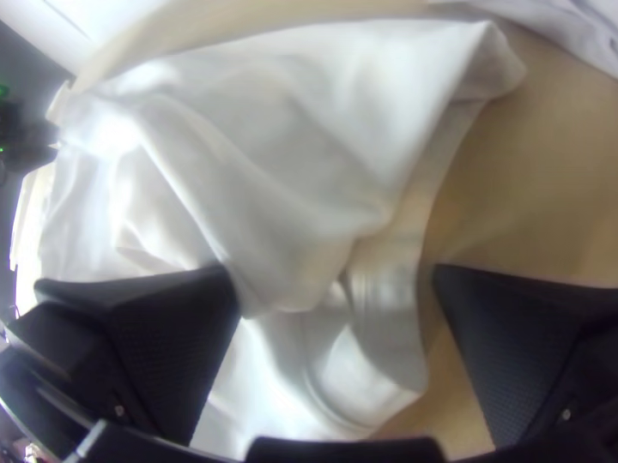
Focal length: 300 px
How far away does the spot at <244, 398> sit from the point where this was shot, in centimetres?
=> 12.3 centimetres
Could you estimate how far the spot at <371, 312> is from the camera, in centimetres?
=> 10.4 centimetres
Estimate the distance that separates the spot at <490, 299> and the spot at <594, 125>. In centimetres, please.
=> 11.2 centimetres
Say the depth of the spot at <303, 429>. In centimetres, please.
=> 10.5 centimetres
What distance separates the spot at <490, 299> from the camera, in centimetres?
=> 6.7 centimetres
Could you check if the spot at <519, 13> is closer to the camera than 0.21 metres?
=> yes
